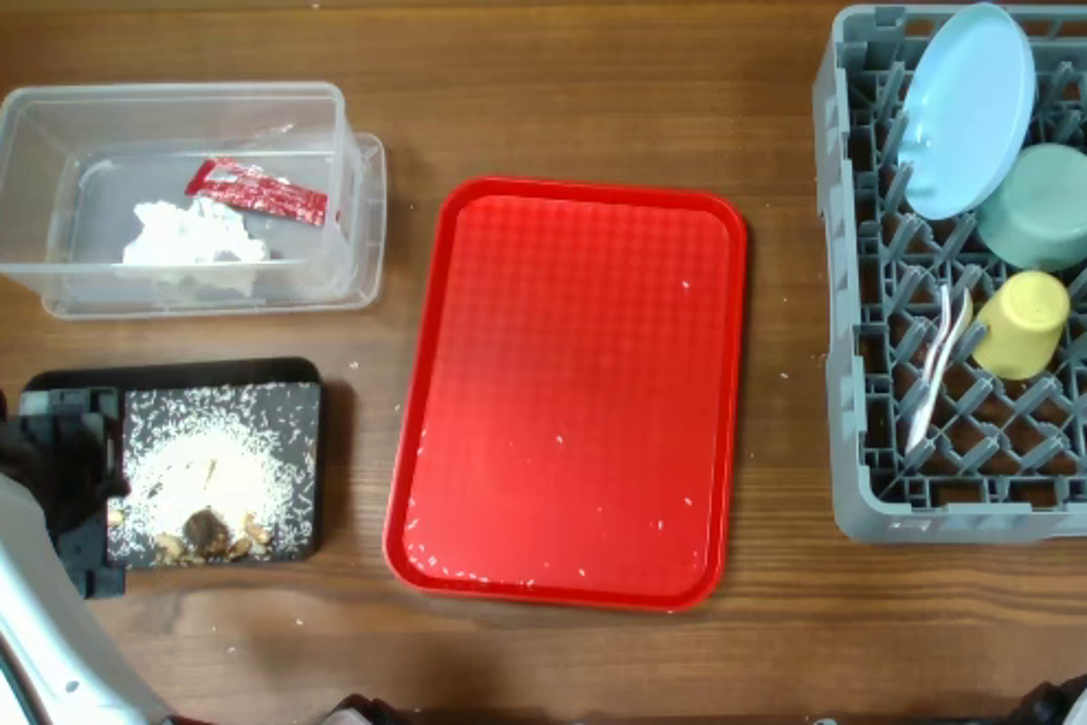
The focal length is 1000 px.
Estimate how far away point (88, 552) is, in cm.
64.4
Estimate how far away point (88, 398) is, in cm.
67.6
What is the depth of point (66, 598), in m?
0.459
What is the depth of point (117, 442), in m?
0.666
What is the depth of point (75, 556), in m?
0.642
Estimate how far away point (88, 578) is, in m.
0.662
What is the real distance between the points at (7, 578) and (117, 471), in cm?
24.3
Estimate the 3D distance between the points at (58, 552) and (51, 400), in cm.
10.4
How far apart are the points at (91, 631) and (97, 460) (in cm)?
23.9
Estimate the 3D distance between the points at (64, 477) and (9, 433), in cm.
8.4
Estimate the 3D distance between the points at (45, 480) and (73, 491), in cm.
3.7
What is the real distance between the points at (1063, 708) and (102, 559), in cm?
65.3
